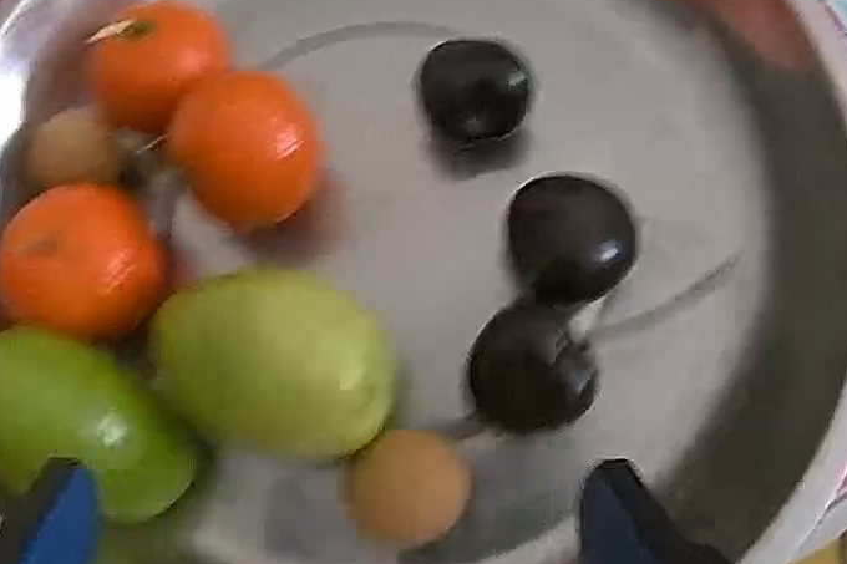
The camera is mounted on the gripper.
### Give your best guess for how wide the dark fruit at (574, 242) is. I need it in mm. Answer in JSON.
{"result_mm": 29}

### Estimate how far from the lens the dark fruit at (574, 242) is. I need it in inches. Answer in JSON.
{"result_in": 6.1}

